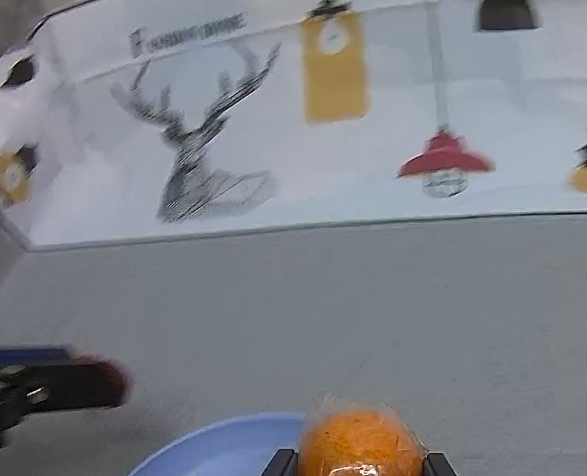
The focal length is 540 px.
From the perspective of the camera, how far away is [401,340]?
34.0cm

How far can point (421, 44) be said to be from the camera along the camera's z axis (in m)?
0.486

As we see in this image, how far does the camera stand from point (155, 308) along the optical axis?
0.431 m

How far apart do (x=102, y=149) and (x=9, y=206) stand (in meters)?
0.136

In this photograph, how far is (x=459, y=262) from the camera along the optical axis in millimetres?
383

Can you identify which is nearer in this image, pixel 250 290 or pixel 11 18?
pixel 250 290

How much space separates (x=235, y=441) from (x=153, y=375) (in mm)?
109

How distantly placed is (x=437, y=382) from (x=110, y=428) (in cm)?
21.7

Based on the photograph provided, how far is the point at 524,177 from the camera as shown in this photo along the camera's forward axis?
1.428ft

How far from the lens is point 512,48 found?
45.7cm

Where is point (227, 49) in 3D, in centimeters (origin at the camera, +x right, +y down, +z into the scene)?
(-7.2, -19.9, 55.6)

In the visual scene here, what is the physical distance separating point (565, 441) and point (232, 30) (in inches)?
19.18

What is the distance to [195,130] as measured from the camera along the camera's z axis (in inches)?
22.61

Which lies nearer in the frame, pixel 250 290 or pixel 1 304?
pixel 250 290

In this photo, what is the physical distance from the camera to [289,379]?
1.110 feet

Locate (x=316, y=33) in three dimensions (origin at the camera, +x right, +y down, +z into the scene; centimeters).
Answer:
(1.8, -20.4, 52.1)

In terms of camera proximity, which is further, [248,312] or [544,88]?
[544,88]
